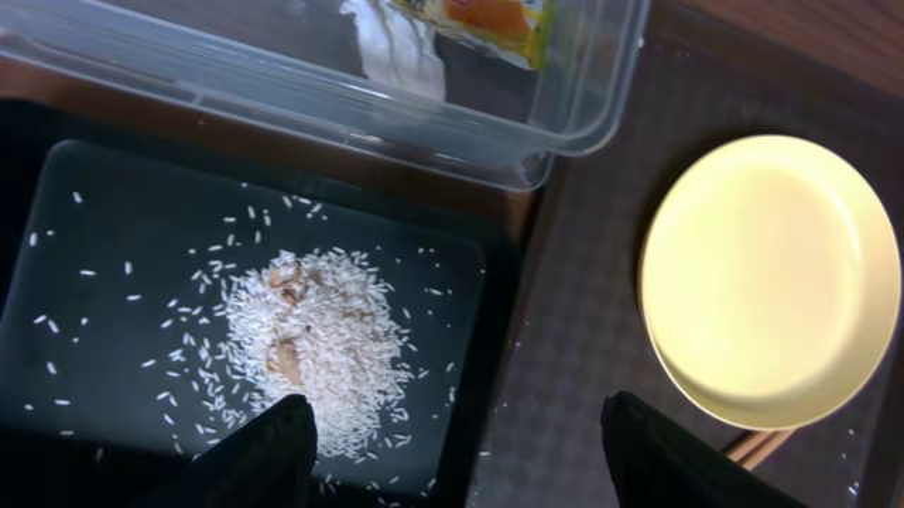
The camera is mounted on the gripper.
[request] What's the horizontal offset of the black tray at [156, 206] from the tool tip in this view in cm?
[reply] Left: 16.5 centimetres.
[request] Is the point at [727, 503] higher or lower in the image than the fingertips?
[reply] Lower.
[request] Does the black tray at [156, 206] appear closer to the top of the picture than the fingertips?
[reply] Yes.
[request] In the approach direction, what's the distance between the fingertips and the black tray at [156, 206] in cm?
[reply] 16.6 centimetres.
